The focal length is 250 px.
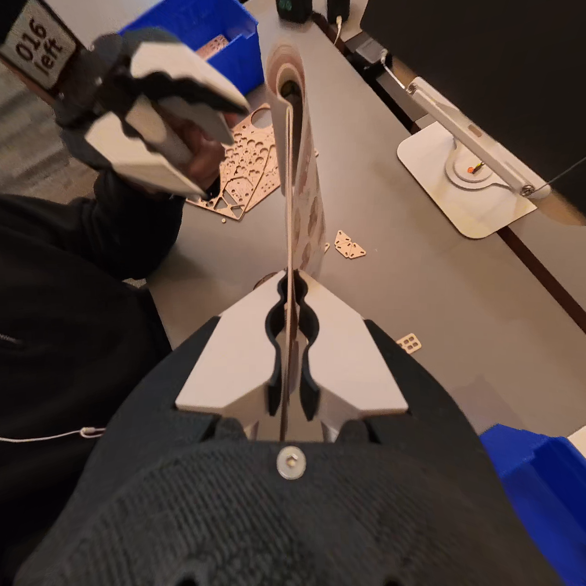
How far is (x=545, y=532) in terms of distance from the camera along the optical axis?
30.9 centimetres

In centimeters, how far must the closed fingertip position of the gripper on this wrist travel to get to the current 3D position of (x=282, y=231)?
32.4

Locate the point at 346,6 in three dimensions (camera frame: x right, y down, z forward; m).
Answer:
(0.112, -0.600, 0.515)

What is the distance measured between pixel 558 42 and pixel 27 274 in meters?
0.601

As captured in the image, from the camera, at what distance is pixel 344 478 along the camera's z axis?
0.048 m

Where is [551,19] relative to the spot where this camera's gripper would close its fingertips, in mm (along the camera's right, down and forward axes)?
(229, -228, 65)

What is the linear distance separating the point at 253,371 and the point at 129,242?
1.296 feet

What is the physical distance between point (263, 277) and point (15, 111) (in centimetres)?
264.7

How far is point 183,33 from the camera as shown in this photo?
543mm

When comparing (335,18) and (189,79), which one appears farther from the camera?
(335,18)

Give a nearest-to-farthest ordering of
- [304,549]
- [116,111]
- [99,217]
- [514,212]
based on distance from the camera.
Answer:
[304,549]
[116,111]
[99,217]
[514,212]

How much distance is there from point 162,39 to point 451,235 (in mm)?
434

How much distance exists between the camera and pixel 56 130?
164.6 centimetres

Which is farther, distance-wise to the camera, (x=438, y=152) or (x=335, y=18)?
(x=335, y=18)

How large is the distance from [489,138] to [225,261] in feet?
1.371

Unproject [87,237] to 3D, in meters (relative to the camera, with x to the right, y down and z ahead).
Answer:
(-0.310, -0.084, 0.371)

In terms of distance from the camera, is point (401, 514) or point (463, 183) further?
point (463, 183)

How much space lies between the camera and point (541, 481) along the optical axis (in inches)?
12.59

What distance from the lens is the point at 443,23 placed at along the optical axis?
277mm

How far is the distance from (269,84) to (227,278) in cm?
36.9

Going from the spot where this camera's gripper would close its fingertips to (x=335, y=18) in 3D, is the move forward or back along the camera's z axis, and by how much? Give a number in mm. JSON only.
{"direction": "forward", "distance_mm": 380}

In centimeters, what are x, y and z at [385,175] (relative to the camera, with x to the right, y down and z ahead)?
(16.9, -21.4, 45.0)

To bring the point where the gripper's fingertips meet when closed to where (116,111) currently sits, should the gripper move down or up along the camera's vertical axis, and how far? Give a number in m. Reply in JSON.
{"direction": "up", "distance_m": 0.113}

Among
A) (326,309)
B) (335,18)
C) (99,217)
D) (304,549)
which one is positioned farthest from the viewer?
(335,18)

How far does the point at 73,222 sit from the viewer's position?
0.366 metres

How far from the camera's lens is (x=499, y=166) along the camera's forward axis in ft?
0.905

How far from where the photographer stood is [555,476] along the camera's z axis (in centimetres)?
29.4
